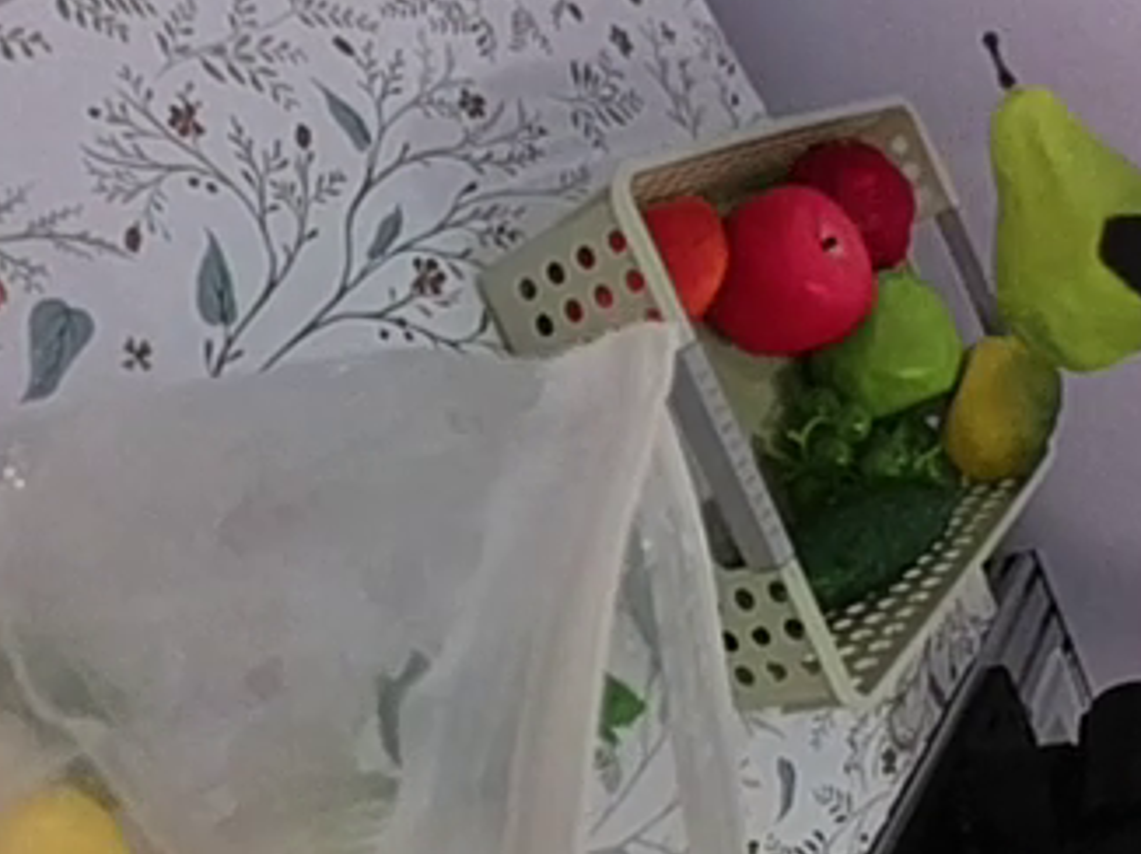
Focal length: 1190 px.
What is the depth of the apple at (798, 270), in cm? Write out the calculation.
Physical size ≈ 7.5 cm
Edge pixels: (781, 354), (815, 189)
Apparent size = sqrt((815 - 781)^2 + (354 - 189)^2) = 168 px
Distance = focal length * physical size / apparent size = 1190 * 7.5 / 168 = 53.1 cm
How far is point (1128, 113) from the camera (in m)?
0.586
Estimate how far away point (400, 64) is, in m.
0.429
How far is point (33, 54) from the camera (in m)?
0.314
